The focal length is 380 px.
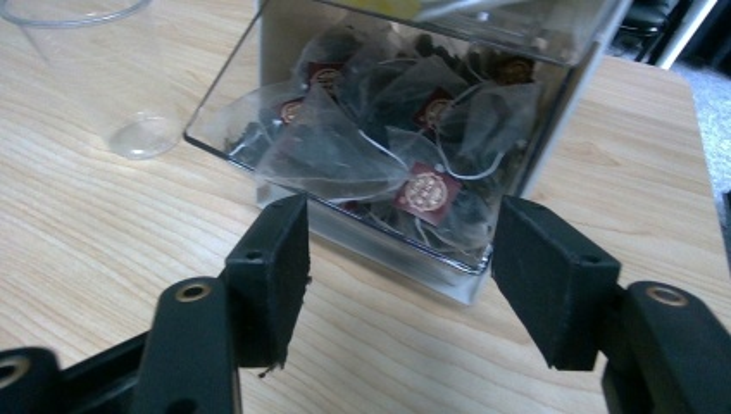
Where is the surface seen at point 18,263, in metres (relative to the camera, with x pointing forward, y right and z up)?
(0.195, -0.181, -0.029)

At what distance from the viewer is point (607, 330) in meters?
0.07

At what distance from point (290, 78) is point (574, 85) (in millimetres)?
120

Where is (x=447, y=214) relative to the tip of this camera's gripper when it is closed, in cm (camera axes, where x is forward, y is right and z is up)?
(2.8, 2.2, 0.6)

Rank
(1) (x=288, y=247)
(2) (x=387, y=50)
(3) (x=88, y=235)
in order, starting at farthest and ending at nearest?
(3) (x=88, y=235)
(2) (x=387, y=50)
(1) (x=288, y=247)

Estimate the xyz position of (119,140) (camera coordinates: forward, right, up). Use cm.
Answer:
(24.0, -15.8, 4.3)

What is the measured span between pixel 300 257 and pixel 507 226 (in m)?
0.05

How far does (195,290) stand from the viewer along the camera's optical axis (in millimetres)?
69

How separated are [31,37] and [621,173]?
1.198 feet

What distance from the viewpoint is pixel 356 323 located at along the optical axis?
0.18 m

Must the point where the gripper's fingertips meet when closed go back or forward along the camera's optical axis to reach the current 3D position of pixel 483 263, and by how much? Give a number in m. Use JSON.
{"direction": "forward", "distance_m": 0.024}

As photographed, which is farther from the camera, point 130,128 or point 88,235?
point 130,128

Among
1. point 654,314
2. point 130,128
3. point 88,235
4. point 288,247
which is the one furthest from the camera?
point 130,128

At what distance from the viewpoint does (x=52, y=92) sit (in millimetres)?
295

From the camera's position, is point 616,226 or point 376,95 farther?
point 616,226

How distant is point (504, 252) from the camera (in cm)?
9.7

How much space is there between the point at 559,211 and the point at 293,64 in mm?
186

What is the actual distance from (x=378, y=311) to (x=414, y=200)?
0.239 ft

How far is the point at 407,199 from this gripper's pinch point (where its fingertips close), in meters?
0.03

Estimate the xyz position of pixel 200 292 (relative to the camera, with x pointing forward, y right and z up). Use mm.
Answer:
(69, -30, -16)

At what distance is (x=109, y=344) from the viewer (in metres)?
0.17

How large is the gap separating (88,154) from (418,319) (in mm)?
242

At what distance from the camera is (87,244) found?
8.07 inches

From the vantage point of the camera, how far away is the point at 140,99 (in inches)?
8.80

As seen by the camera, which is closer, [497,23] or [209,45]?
[497,23]

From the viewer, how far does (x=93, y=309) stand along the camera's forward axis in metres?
0.18

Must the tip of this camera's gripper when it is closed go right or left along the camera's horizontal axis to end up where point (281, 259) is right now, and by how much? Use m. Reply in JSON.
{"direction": "left", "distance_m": 0.026}
